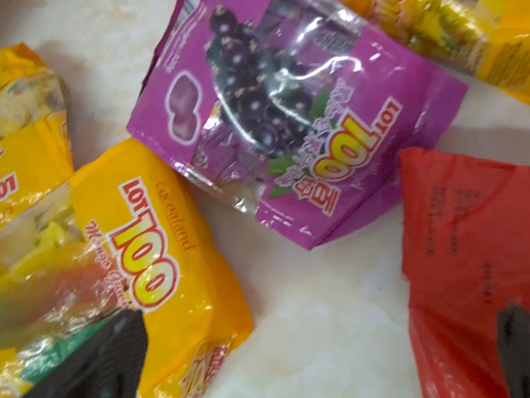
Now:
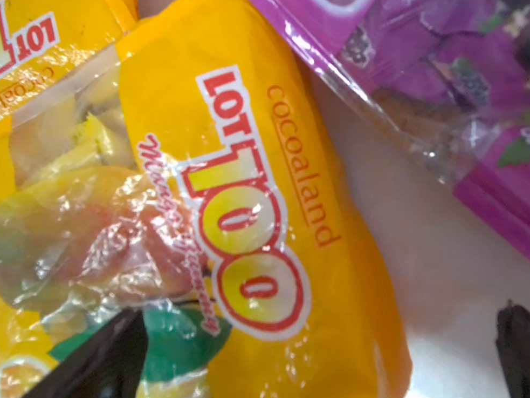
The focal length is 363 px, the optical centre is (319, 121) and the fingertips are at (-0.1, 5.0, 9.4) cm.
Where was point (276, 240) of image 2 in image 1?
[162, 253]
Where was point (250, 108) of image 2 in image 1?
[147, 194]
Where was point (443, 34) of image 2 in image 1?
[229, 146]
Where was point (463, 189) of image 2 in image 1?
[259, 215]
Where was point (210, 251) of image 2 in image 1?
[127, 275]
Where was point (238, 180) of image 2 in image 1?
[142, 231]
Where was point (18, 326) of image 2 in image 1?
out of view
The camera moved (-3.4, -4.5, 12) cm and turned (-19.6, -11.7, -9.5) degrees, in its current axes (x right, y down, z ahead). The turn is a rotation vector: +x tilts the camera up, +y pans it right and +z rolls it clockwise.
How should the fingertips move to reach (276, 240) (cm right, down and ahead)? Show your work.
Match in image 1: (162, 253)
Lens distortion: small
With the camera's turn undone = (162, 253) rotated by (19.6, 11.7, 9.5) degrees = (242, 101)
Parallax in y = 101 − 240 = -139 px
Pixels from centre = 101 − 121 = -20 px
Depth = (focal length × move down − pixels from centre × move ahead) ÷ parallax = (363 × (-4.5) − (-20) × 12) ÷ (-139) = (-1633.5 − (-240)) ÷ (-139) = -1393.5 ÷ (-139) = 10.0 cm
Right of the camera ≈ -1.2 cm
Down from the camera ≈ 3.1 cm
Offset = (right, down, depth) − fingertips = (-1.2, 3.1, 10.0) − (-0.1, 5.0, 9.4) = (-1.1, -1.9, 0.6) cm
If I closed now, would that point be between the fingertips? maybe
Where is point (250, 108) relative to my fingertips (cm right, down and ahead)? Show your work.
Match in image 1: (147, 194)
Lens distortion: small, but non-square pixels can throw off triangulation
Estimated depth ≈ 10.5 cm
Right of the camera = (x − centre x) × depth ÷ focal length = (250 − 319) × 10.5 ÷ 363 = -2.0 cm
Down from the camera = (y − centre y) × depth ÷ focal length = (108 − 121) × 10.5 ÷ 363 = -0.4 cm
Offset = (right, down, depth) − fingertips = (-2.0, -0.4, 10.5) − (-0.1, 5.0, 9.4) = (-1.9, -5.4, 1.1) cm
If I closed now, would that point be between the fingertips? no
